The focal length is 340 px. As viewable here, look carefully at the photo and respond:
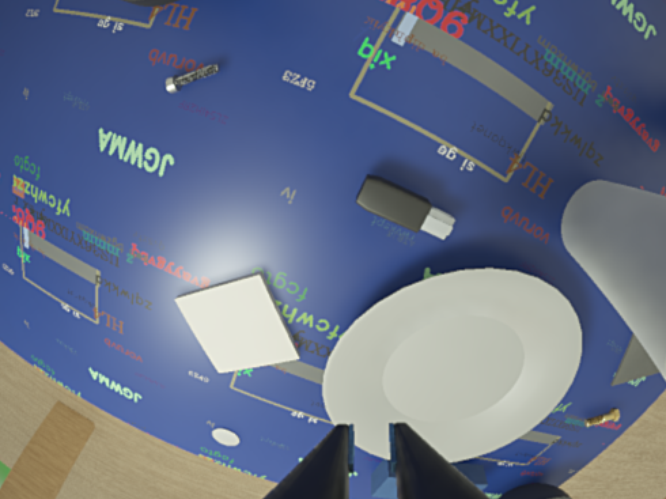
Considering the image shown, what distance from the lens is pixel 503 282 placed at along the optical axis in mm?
168

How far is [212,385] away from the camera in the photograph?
23.6cm

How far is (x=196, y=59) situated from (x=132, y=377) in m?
0.24

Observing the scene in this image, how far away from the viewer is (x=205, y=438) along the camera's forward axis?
267 millimetres

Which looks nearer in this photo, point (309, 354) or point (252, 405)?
point (309, 354)

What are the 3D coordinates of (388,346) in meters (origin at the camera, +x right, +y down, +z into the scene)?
(0.033, 0.058, 0.200)

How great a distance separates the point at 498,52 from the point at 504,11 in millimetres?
24

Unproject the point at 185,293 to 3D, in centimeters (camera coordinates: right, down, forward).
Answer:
(-9.4, 2.6, 20.5)

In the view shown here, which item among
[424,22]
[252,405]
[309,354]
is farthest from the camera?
[252,405]

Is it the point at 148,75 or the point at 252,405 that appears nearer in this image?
the point at 148,75

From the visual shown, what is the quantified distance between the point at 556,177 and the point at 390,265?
0.11 metres

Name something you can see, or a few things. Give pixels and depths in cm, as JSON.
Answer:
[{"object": "coin", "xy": [226, 437], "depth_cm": 26.0}, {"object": "bolt", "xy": [192, 76], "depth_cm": 14.8}, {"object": "bowl", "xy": [533, 496], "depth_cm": 24.3}, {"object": "plate", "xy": [456, 362], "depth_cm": 20.7}, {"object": "plug", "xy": [402, 207], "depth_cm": 15.9}, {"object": "tile", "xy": [238, 324], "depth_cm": 20.4}]

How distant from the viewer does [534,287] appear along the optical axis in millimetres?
166

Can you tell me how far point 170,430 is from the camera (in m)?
0.27

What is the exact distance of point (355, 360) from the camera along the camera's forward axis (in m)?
0.20

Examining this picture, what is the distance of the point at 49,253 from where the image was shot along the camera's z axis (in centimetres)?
20.2

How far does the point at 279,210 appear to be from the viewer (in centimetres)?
18.0

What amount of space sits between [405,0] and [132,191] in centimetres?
17.9
